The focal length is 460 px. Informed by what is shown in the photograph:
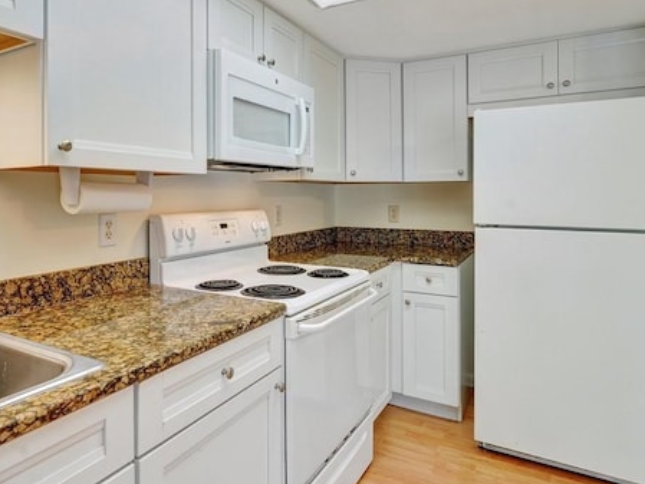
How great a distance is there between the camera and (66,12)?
41.5 inches

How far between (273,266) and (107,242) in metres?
0.82

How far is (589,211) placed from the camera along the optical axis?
1.98 m

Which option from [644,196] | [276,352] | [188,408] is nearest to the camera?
[188,408]

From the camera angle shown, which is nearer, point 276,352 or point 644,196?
point 276,352

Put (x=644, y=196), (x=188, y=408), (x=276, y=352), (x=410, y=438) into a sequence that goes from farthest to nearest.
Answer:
(x=410, y=438), (x=644, y=196), (x=276, y=352), (x=188, y=408)

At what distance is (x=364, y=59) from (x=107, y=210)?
1934 millimetres

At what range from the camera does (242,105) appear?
167 centimetres

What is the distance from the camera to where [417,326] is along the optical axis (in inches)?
103

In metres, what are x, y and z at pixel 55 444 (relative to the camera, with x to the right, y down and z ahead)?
(-0.46, 0.35, 0.76)

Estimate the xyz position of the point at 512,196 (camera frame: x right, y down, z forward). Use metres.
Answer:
(0.83, -0.21, 2.11)

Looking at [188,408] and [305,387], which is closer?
[188,408]

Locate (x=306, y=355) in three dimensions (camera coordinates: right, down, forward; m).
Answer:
(-0.06, 0.38, 1.55)

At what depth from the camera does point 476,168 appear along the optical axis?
7.15 ft

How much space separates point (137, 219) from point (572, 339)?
1.87m

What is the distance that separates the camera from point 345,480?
1.88 metres

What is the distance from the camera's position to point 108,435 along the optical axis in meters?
0.86

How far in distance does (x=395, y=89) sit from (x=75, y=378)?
2.50 m

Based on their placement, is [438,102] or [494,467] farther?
[438,102]

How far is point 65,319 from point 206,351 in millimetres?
439

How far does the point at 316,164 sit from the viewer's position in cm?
242

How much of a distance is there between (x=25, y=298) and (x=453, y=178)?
2265 mm

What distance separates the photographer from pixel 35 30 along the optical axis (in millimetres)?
991
